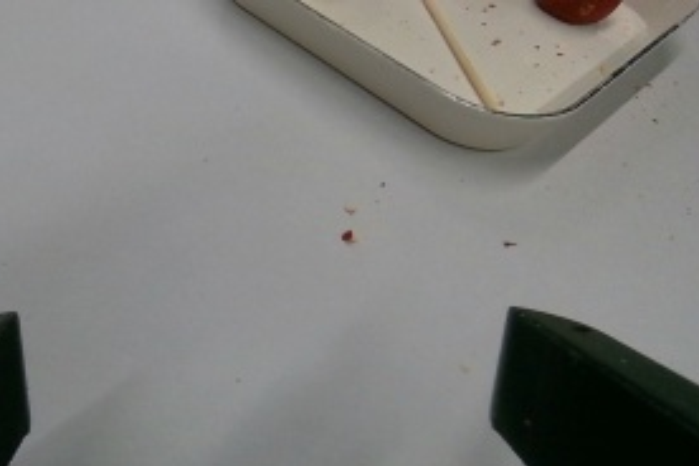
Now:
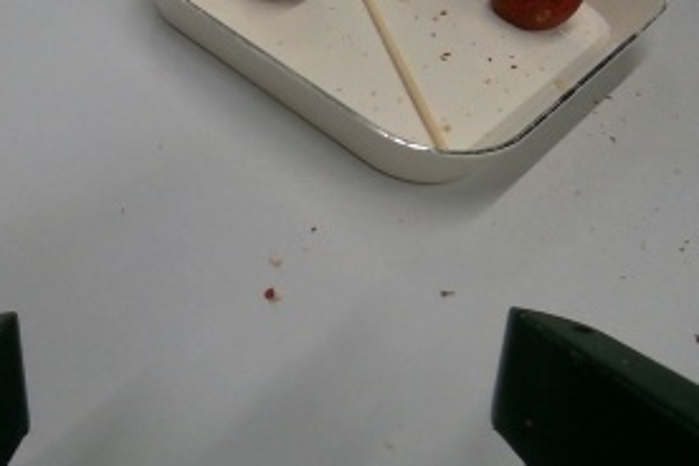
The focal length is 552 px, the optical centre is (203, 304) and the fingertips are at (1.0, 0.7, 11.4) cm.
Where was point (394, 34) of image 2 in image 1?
[448, 22]
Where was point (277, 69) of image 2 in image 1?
[343, 37]
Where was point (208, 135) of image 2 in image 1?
[279, 101]
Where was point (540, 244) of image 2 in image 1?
[592, 207]
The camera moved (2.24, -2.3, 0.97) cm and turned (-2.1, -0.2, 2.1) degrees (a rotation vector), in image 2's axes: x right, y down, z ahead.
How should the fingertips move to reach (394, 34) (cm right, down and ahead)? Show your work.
Match in image 1: (448, 22)
Lens distortion: small
Without the rotation = (448, 22) rotated by (2.1, 0.2, -2.1) degrees = (444, -14)
Parallax in x = 444 - 394 = 50 px
Pixels from centre = 444 - 203 = 241 px
Depth = (focal length * move right - pixels from centre * move ahead) / parallax = (552 * 2.24 - 241 * 0.97) / 50 = (1236.48 - 233.77) / 50 = 1002.71 / 50 = 20.1 cm
Right of the camera ~ 7.1 cm
Down from the camera ~ -10.0 cm
From the fingertips = (right, down, depth) - fingertips = (7.1, -10.0, 20.1) - (1.0, 0.7, 11.4) = (6.1, -10.7, 8.7) cm
If I closed now, would that point be between the fingertips? no
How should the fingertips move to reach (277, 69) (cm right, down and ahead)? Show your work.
Match in image 1: (343, 37)
Lens distortion: small
Without the rotation = (343, 37) rotated by (2.1, 0.2, -2.1) degrees = (337, 6)
Parallax in y = 6 - 69 = -63 px
Pixels from centre = 6 - 304 = -298 px
Depth = (focal length * move down - pixels from centre * move ahead) / parallax = (552 * (-2.3) - (-298) * 0.97) / (-63) = (-1269.6 - (-289.06)) / (-63) = -980.54 / (-63) = 15.6 cm
Right of the camera = (x - centre x) * depth / focal length = (277 - 203) * 15.6 / 552 = 2.1 cm
Down from the camera = (y - centre y) * depth / focal length = (69 - 304) * 15.6 / 552 = -6.6 cm
From the fingertips = (right, down, depth) - fingertips = (2.1, -6.6, 15.6) - (1.0, 0.7, 11.4) = (1.1, -7.3, 4.2) cm
If I closed now, would that point be between the fingertips? no
